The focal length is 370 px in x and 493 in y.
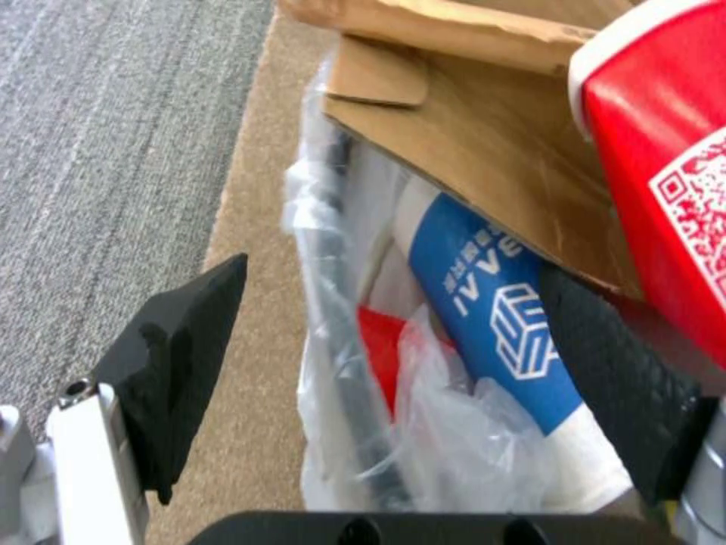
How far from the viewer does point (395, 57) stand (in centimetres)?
13.3

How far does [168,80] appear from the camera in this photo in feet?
1.501

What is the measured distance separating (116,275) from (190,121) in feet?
0.532

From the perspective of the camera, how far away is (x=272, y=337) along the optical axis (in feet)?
1.171

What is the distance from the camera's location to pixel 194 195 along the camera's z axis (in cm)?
40.6

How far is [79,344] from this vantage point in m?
0.340

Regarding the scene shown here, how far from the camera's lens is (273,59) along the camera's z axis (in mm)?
484

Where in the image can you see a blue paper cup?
[491,304]

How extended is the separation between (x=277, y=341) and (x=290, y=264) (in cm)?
6.4

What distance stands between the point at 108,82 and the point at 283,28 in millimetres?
226

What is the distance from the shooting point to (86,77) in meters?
0.445

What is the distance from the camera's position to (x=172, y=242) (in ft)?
1.257

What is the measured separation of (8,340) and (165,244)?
14.6 centimetres

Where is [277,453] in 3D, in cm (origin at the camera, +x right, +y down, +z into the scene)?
(-7.6, 11.8, 32.2)

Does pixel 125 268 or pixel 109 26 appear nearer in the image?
pixel 125 268

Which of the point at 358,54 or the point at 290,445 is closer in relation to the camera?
the point at 358,54

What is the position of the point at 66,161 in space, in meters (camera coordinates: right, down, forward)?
(-0.328, -0.093, 0.402)
